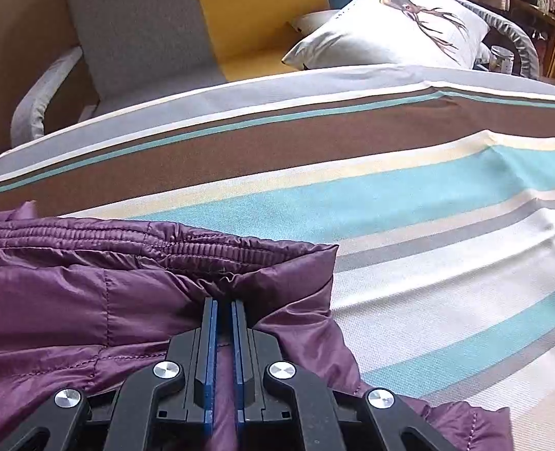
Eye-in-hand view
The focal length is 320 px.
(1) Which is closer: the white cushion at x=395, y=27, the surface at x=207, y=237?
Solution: surface at x=207, y=237
